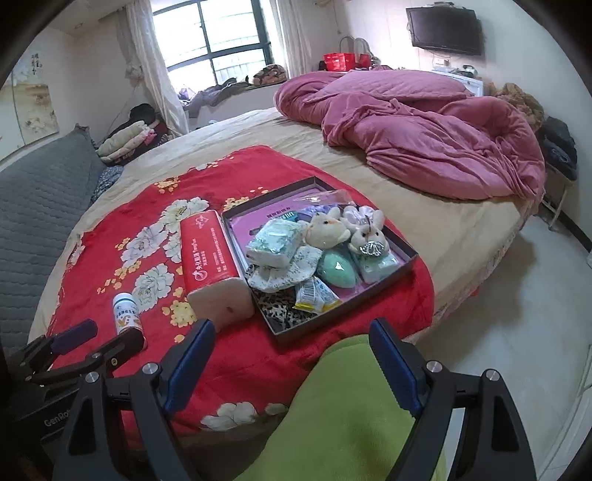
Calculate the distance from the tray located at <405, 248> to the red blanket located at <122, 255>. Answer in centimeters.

I'd say 63.8cm.

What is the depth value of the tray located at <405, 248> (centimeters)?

Depth: 30.6cm.

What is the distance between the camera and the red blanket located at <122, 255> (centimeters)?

That's 47.4cm.

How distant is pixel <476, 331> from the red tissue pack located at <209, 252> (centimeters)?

That's roughly 92.1cm.

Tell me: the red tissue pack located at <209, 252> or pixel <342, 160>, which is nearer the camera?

The red tissue pack located at <209, 252> is closest.

